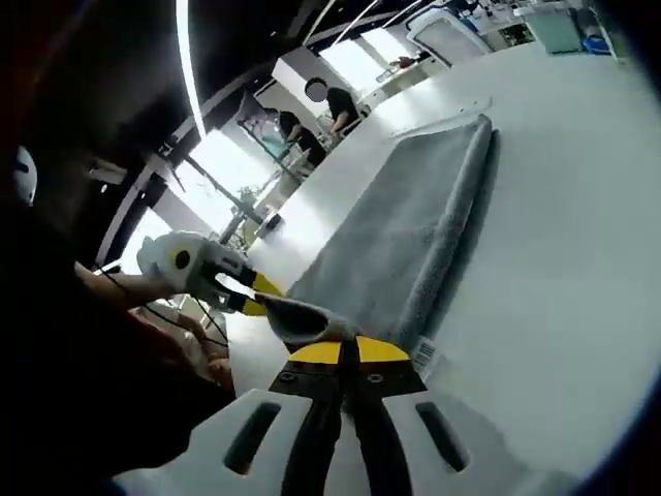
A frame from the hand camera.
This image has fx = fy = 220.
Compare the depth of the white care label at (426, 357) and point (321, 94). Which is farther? point (321, 94)
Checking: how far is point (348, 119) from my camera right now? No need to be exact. ~81 in
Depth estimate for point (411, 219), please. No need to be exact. ~8 in
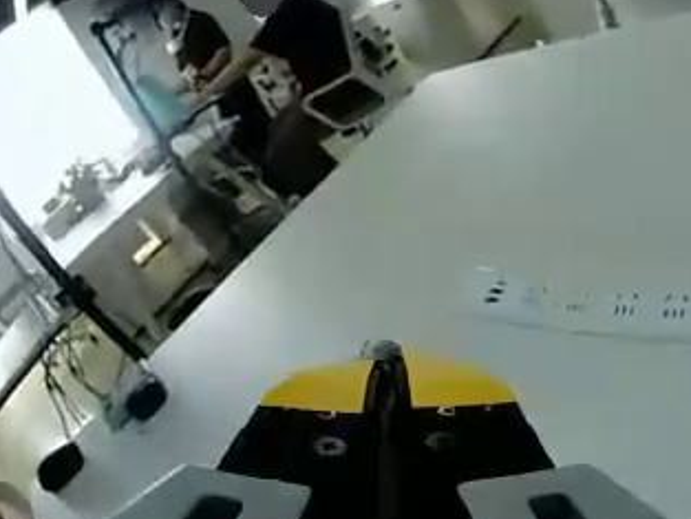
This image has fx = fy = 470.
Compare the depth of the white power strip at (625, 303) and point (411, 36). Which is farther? point (411, 36)
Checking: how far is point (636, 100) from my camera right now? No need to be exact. ~19 in
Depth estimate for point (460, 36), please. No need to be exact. ~116 in
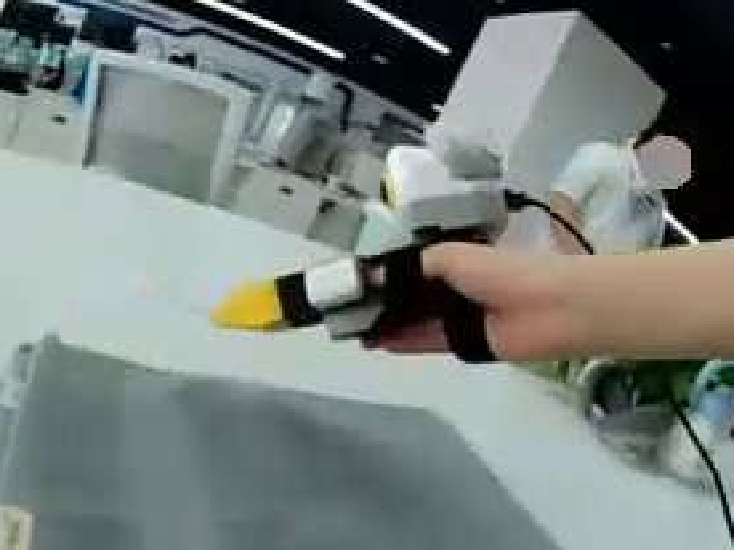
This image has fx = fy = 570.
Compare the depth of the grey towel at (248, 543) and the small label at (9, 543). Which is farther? the grey towel
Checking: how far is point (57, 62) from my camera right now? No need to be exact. ~185 in
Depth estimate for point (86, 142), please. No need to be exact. ~50 in
